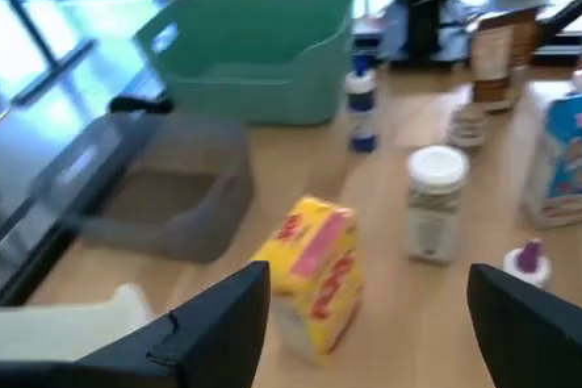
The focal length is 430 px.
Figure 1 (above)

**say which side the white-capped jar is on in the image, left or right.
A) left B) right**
B) right

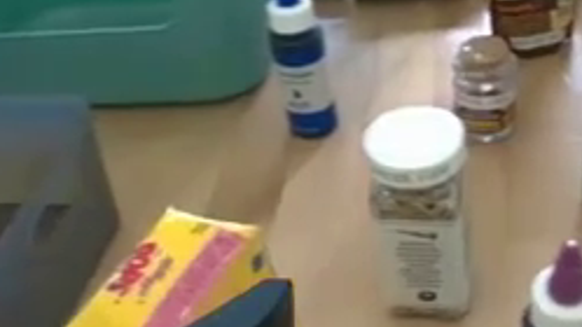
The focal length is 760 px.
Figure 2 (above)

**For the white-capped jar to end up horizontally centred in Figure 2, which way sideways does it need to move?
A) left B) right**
A) left

